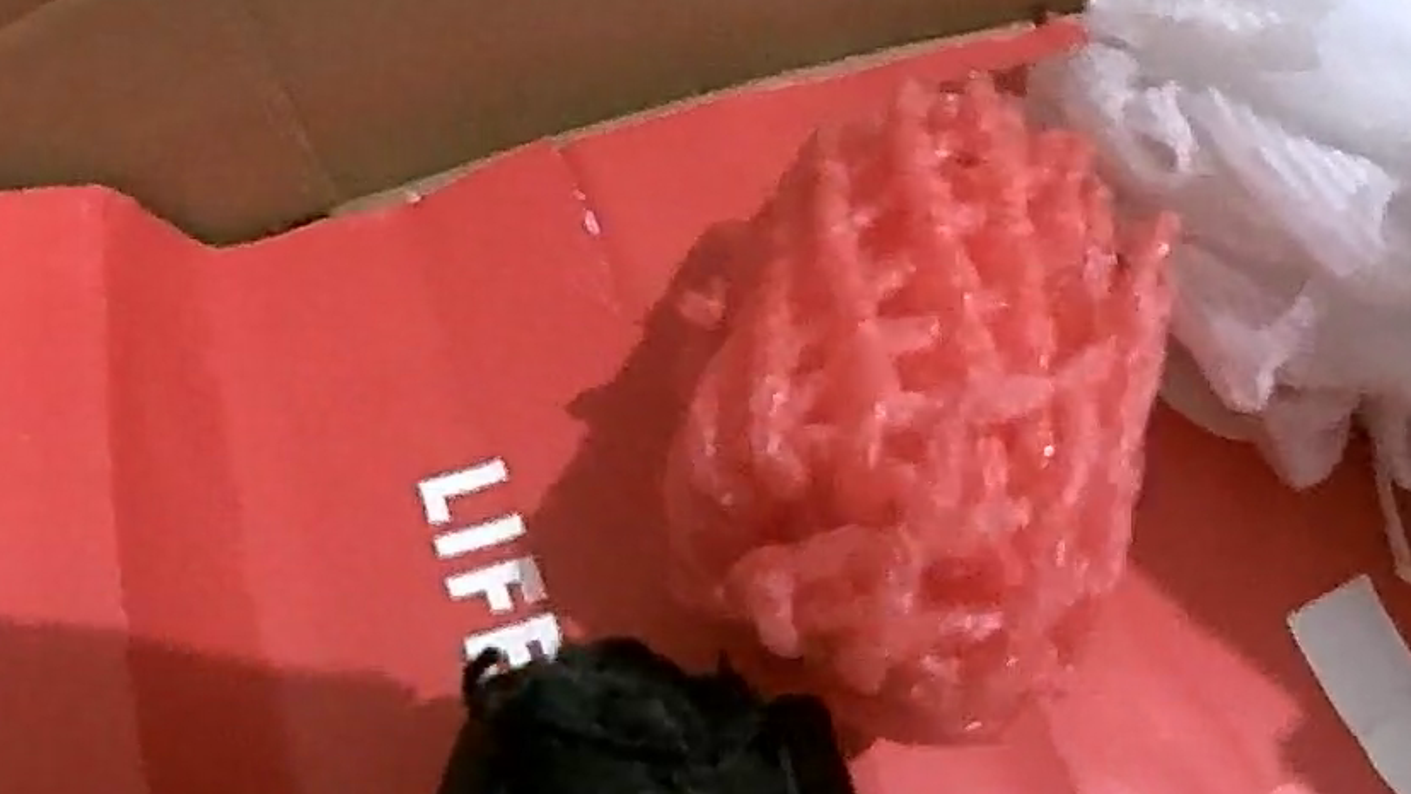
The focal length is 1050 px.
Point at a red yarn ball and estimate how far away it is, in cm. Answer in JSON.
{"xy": [910, 448], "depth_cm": 10.2}
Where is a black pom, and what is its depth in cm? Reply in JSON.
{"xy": [644, 772], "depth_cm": 10.0}
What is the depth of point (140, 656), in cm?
12.2
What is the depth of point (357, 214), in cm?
17.7
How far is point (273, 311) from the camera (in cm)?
16.8
